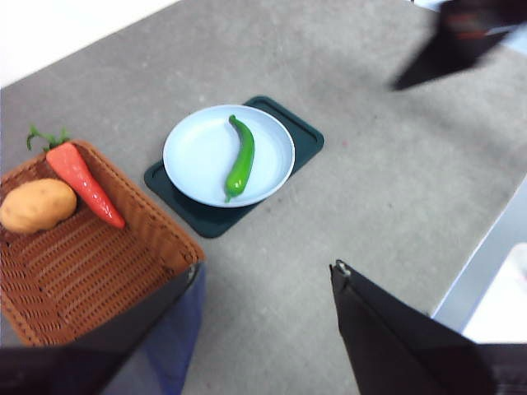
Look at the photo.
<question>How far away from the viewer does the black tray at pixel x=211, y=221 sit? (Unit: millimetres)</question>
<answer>approximately 538 millimetres</answer>
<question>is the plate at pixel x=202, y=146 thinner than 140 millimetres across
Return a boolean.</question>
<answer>false</answer>
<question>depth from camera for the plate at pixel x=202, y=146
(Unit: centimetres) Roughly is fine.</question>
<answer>approximately 62 centimetres</answer>
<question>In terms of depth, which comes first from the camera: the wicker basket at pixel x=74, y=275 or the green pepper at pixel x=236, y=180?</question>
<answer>the wicker basket</answer>
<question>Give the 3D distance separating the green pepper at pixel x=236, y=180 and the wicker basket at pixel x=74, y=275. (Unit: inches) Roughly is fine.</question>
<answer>approximately 10 inches</answer>
